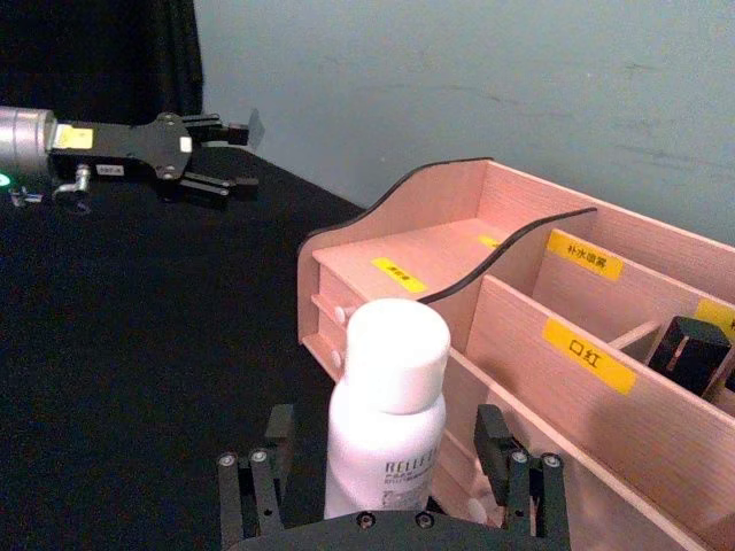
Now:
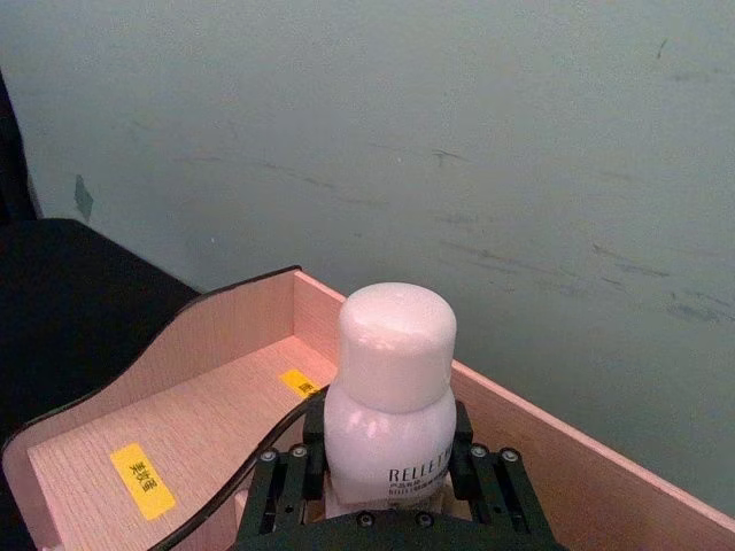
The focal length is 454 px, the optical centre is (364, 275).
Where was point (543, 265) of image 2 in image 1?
[719, 161]
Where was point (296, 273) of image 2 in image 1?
[489, 162]
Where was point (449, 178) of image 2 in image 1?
[637, 87]
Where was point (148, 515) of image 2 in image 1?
[412, 290]
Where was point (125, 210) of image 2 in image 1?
[297, 137]
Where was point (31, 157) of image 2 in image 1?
[209, 95]
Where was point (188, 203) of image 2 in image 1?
[364, 126]
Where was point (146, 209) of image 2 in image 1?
[318, 134]
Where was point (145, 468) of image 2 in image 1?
[398, 270]
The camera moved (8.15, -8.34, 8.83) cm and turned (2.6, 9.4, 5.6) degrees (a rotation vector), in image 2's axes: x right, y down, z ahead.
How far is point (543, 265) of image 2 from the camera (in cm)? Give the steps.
Match in image 1: (719, 161)
Lens distortion: small
Without the rotation = (719, 161) rotated by (-2.6, -9.4, -5.6) degrees = (599, 166)
Shift in y = 166 - 265 = -99 px
Pixels from centre = 166 - 275 = -109 px
Depth = (focal length * move down - pixels from centre * move ahead) / shift = (454 * (-8.34) - (-109) * 8.83) / (-99) = (-3786.36 - (-962.47)) / (-99) = -2823.89 / (-99) = 28.5 cm
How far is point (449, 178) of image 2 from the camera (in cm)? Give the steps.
Match in image 1: (637, 87)
Lens distortion: small
Without the rotation = (637, 87) rotated by (-2.6, -9.4, -5.6) degrees = (524, 104)
Shift in x = 524 - 449 = 75 px
Pixels from centre = 524 - 364 = 160 px
Depth = (focal length * move right - pixels from centre * move ahead) / shift = (454 * 8.15 - 160 * 8.83) / 75 = (3700.1 - 1412.8) / 75 = 2287.3 / 75 = 30.5 cm
